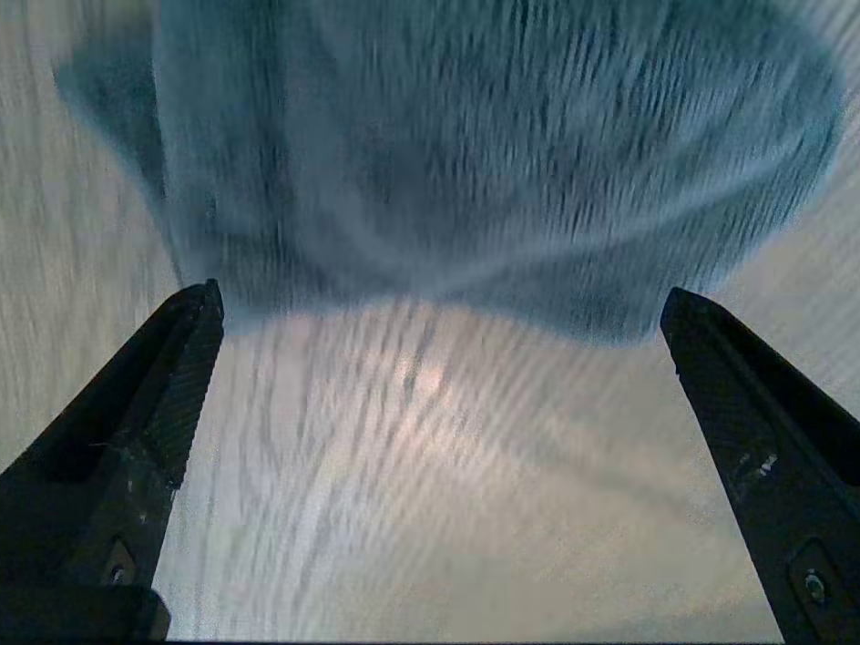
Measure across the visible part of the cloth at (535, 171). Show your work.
Actual size: about 18.4 cm
Endpoints: (132, 171), (824, 171)
Size in pixels = 824 - 132 = 692 px
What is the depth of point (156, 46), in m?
0.135
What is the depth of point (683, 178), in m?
0.141
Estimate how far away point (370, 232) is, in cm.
15.6
